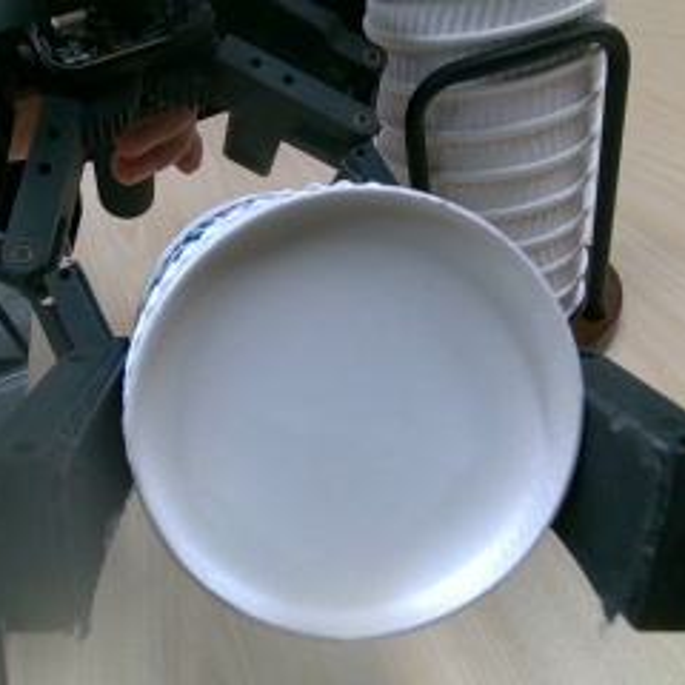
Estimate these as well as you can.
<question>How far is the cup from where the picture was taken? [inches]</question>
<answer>3.2</answer>
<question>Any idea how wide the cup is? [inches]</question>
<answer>2.3</answer>
